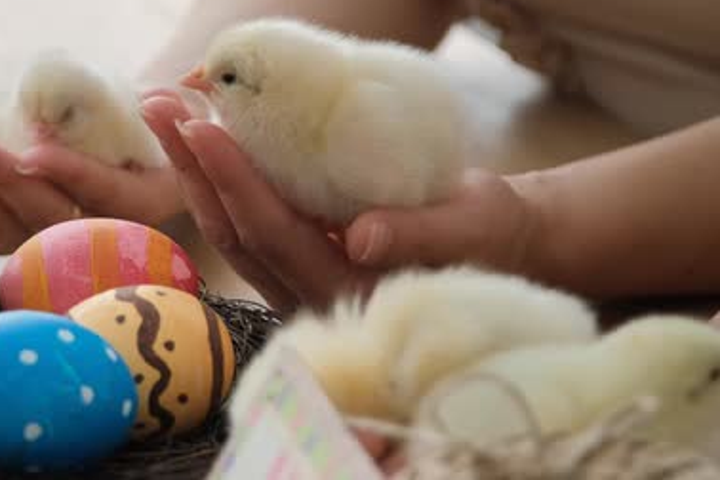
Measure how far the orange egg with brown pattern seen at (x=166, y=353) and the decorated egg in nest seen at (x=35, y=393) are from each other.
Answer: 4.9 cm
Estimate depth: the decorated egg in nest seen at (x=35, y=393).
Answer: 63.0 cm
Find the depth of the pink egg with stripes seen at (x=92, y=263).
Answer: 71.2 cm
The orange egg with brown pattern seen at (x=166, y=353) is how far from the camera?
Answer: 66.3 cm
